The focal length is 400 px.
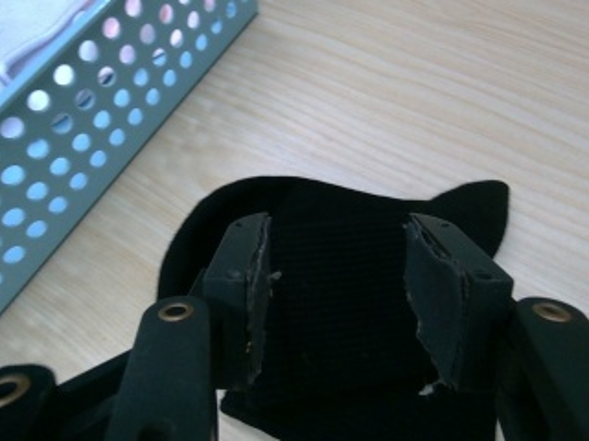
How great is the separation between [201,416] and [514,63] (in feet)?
0.864

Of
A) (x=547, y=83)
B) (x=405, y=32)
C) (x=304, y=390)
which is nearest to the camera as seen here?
(x=304, y=390)

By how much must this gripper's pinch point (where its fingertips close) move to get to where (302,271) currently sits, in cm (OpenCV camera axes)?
(-0.7, 1.7, 7.3)

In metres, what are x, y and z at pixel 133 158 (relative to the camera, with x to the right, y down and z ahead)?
(-0.093, -0.036, 0.234)

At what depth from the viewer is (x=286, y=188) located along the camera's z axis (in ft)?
0.681

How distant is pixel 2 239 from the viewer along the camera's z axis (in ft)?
0.596

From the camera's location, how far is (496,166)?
21.1cm

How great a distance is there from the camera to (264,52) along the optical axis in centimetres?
25.6

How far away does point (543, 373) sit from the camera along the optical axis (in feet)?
0.180

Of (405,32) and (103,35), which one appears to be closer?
(103,35)

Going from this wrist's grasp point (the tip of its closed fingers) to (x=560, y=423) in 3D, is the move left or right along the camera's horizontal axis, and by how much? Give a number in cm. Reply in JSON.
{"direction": "right", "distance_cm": 2.2}

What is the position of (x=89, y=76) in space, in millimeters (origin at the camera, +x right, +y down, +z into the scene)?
(-91, -64, 178)

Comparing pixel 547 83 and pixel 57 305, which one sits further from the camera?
pixel 547 83

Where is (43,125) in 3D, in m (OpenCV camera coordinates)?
(-0.107, -0.040, 0.172)

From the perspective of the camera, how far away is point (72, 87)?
6.84 inches

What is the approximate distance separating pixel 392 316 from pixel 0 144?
176 millimetres

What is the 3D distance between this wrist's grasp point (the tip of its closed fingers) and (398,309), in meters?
0.082

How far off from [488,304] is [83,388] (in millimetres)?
69

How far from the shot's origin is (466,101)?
228 mm

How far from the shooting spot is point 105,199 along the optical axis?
0.225 m

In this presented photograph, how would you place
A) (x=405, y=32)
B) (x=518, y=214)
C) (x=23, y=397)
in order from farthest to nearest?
1. (x=405, y=32)
2. (x=518, y=214)
3. (x=23, y=397)

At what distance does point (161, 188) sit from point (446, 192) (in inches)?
6.10

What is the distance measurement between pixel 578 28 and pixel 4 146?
0.315 meters

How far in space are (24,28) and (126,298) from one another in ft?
0.585

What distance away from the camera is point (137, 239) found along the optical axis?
21.4 centimetres

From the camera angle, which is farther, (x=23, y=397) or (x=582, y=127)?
(x=582, y=127)

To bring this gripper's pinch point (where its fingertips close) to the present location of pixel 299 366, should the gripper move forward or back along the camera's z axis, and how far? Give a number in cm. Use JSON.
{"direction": "forward", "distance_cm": 5.8}
